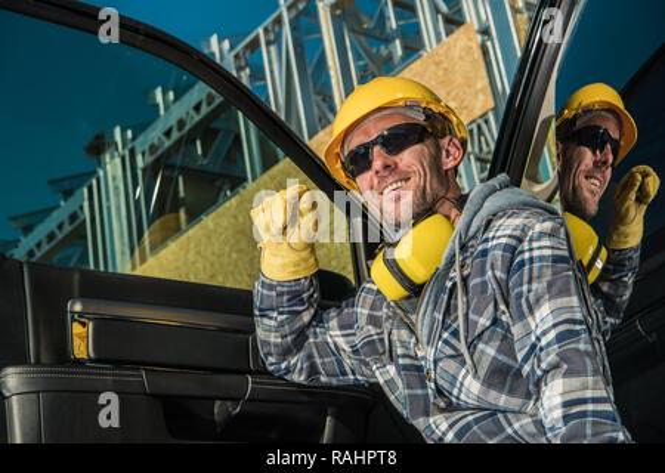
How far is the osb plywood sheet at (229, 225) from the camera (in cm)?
346.3
